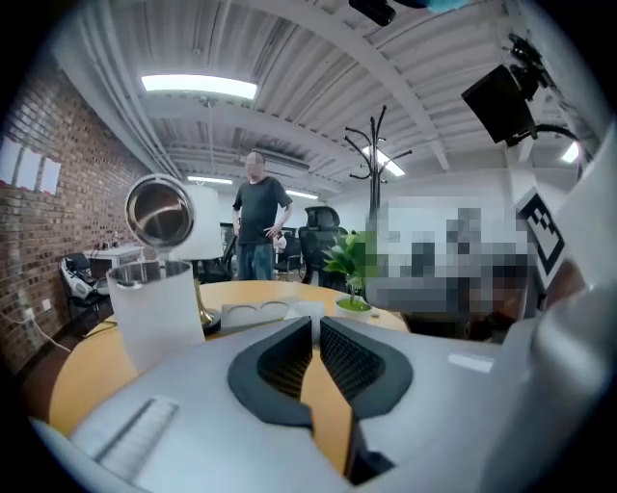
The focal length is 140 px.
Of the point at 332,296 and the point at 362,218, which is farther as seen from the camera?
the point at 362,218

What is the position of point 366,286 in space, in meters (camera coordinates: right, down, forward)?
(0.046, 0.035, 0.117)

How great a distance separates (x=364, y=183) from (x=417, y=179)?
1544 millimetres

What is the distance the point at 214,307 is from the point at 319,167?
404.6cm

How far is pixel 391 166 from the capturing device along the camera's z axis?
2.203 metres

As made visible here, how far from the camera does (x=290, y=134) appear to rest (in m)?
2.072

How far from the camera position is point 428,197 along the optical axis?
269.4 cm

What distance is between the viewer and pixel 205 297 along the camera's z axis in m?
0.516

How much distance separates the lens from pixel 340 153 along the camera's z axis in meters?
2.627

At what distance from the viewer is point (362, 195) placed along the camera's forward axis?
4129mm

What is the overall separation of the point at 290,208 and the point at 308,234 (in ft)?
1.095

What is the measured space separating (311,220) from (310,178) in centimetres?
346.6

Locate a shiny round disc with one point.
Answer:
(159, 211)

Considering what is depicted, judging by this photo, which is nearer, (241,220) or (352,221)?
(241,220)

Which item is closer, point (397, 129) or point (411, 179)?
point (397, 129)

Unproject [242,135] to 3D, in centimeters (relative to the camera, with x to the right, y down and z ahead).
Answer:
(-138.1, -217.6, 230.2)

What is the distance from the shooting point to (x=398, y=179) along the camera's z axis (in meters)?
3.239

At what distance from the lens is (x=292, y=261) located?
2.620m
